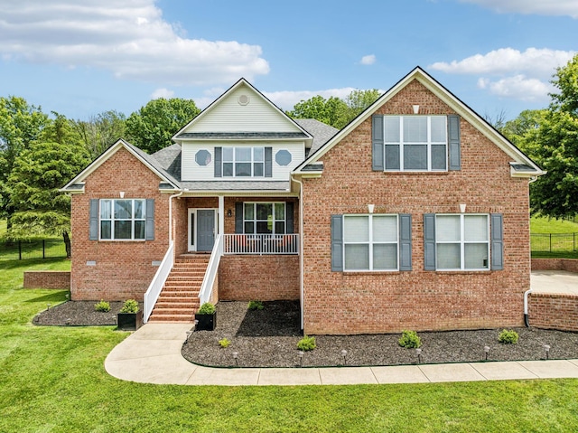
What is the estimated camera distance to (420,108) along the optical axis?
11562 millimetres

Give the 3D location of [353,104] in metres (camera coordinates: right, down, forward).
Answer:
(9.84, -17.06, 55.88)

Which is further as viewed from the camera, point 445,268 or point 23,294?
point 23,294

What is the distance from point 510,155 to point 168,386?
38.3 ft

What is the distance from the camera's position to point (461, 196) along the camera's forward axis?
11492mm

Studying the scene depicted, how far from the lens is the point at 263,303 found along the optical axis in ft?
51.0

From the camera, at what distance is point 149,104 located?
42031mm

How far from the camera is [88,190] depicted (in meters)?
16.0

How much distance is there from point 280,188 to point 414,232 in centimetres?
776

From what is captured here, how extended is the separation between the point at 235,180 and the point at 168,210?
12.8ft

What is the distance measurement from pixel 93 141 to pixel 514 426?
54.6 m

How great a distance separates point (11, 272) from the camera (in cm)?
2248

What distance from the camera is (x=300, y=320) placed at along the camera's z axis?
1302 cm

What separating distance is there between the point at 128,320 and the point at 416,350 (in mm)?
9026

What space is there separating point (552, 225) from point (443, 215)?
37.3 meters

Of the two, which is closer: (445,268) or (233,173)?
(445,268)

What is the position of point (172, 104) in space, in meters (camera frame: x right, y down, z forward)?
(-13.25, -12.79, 41.88)

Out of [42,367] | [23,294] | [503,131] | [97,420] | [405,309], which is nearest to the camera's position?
[97,420]

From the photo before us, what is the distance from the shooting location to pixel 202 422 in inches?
259

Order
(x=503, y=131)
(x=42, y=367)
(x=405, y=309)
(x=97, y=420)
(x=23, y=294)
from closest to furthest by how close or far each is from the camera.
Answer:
1. (x=97, y=420)
2. (x=42, y=367)
3. (x=405, y=309)
4. (x=23, y=294)
5. (x=503, y=131)

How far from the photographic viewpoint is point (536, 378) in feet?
27.2

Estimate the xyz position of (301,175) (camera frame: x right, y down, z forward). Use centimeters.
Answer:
(38, -127, 1144)

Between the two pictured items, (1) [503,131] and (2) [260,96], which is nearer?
(2) [260,96]
